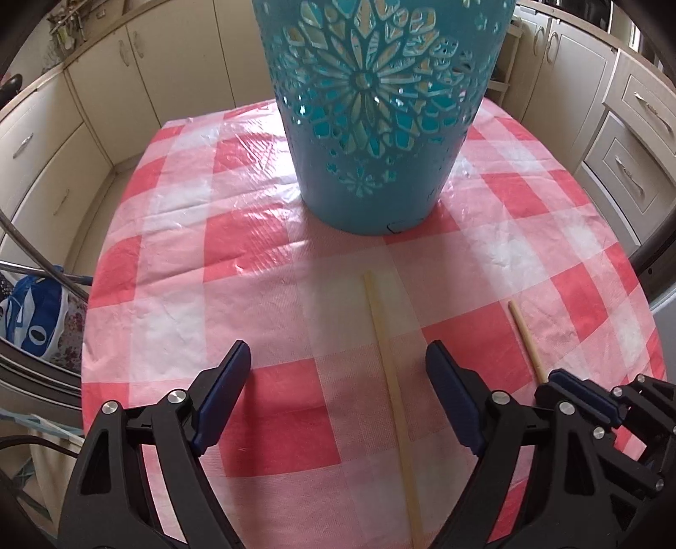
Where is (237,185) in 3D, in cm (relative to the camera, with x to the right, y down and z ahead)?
(-7.8, -7.0, 18.6)

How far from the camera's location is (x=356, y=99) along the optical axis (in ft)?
0.267

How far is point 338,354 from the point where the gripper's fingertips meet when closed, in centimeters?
0.8

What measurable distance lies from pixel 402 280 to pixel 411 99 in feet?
0.316

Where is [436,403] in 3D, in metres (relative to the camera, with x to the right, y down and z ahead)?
(0.049, 0.063, 0.110)

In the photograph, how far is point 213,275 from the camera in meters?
0.146

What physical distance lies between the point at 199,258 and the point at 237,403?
94 millimetres

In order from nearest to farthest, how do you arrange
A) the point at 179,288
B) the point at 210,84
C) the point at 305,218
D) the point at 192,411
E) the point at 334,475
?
the point at 192,411 → the point at 334,475 → the point at 179,288 → the point at 305,218 → the point at 210,84

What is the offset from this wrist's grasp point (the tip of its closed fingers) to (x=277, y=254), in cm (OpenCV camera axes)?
(-3.5, -4.7, 2.3)

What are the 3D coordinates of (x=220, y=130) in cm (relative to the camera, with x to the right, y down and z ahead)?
(-12.7, -15.8, 23.4)

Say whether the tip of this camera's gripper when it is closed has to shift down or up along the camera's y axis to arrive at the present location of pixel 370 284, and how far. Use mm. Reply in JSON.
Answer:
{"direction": "up", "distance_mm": 30}

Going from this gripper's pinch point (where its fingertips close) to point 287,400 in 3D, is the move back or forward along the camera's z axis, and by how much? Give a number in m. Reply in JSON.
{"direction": "back", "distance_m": 0.019}

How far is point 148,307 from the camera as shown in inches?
5.24

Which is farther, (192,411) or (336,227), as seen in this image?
(336,227)

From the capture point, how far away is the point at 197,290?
140 millimetres

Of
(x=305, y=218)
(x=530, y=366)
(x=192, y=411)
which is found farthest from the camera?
(x=305, y=218)

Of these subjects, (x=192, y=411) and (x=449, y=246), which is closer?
(x=192, y=411)

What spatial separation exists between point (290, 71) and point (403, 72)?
4.5 cm

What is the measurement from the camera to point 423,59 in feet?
0.203

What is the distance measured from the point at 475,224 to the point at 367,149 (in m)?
0.110

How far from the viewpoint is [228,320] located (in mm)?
132

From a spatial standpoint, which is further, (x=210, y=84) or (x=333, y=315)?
(x=210, y=84)

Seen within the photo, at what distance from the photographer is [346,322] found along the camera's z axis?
0.133m

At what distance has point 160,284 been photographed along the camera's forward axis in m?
0.141

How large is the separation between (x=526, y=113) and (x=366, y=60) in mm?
1103

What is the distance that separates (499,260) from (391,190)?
9.2 cm

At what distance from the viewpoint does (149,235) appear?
0.161 m
